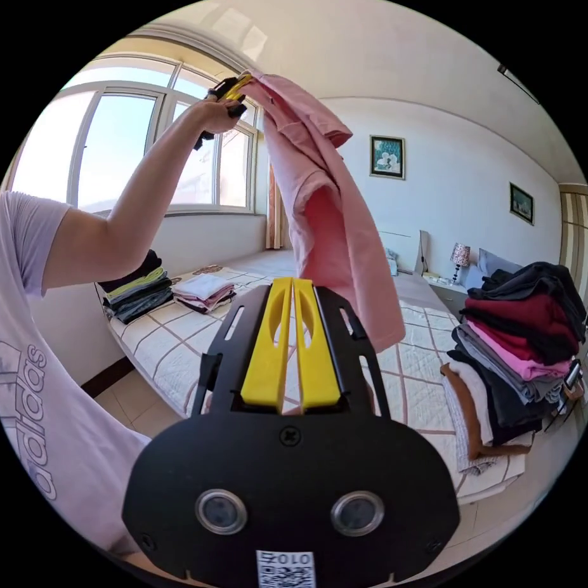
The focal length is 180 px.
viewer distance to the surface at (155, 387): 518mm
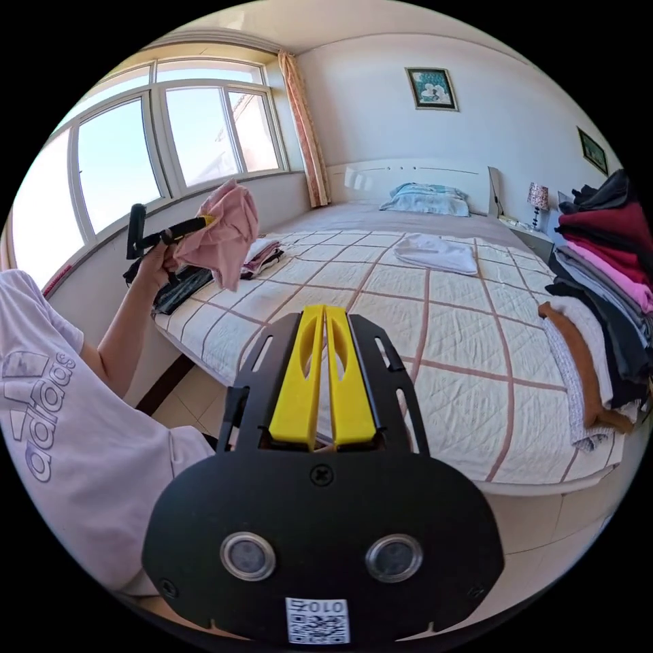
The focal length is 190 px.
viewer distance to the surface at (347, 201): 2226mm
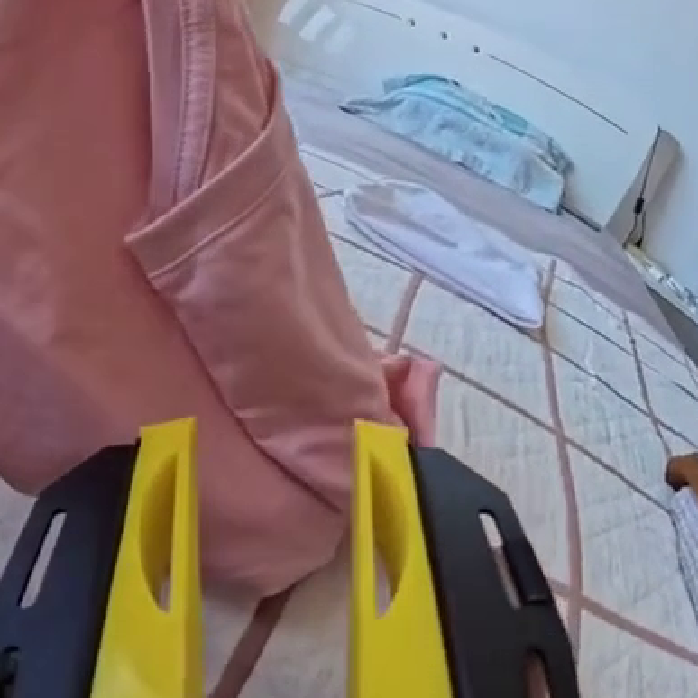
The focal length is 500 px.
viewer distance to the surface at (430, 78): 2243mm
